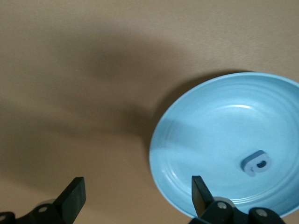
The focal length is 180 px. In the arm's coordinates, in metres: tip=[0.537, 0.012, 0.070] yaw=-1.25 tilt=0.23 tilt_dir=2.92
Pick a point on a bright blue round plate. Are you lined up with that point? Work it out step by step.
Bright blue round plate: at (205, 139)
Where the gripper would land: (148, 141)
Error right in the picture ≈ 0.070 m
Error up in the picture ≈ 0.008 m
Picture right, in the arm's axes = (cos(yaw), sin(yaw)) = (cos(-1.25), sin(-1.25)) = (0.315, -0.949)
Picture up, in the arm's axes = (-sin(yaw), cos(yaw)) = (0.949, 0.315)
Move = error right × picture right + error up × picture up = 0.070 × (0.315, -0.949) + 0.008 × (0.949, 0.315) = (0.030, -0.064) m
Target = tip + move = (0.537, 0.012) + (0.030, -0.064) = (0.567, -0.052) m
Distance to move = √(0.030² + (-0.064)²) = 0.071 m
Lined up (within 0.02 m)? 0.071 ≥ 0.02, so no
